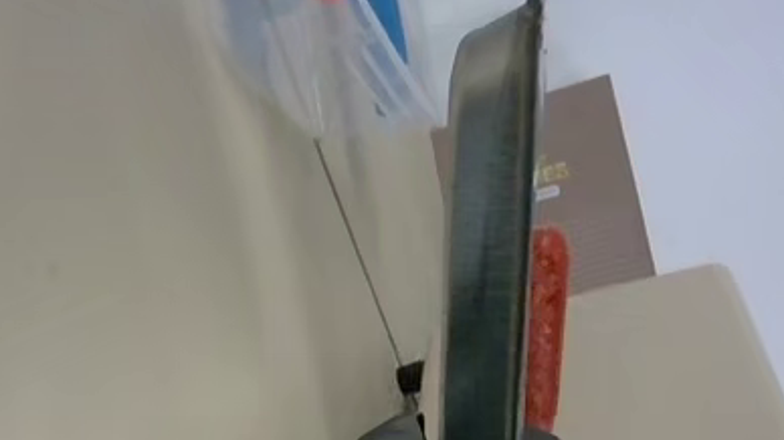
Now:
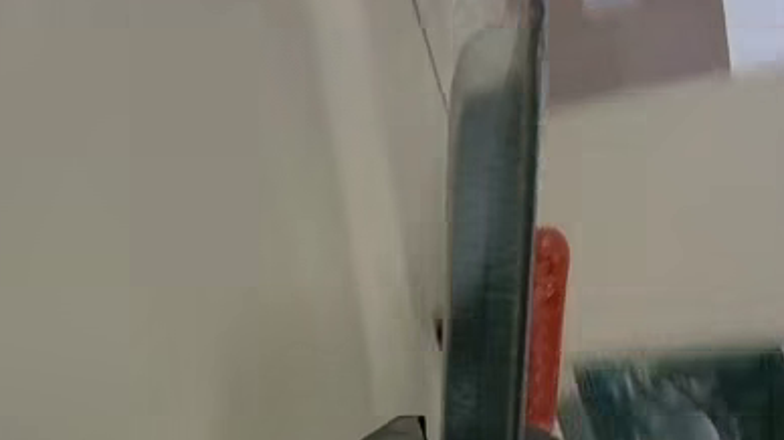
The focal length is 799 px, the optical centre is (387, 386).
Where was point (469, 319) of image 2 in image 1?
on the gripper
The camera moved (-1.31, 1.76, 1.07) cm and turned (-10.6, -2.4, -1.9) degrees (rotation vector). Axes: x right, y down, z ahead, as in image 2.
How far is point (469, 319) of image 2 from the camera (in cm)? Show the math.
Match in image 1: it moves with the camera, so can't triangulate
Estimated depth ≈ 6.5 cm
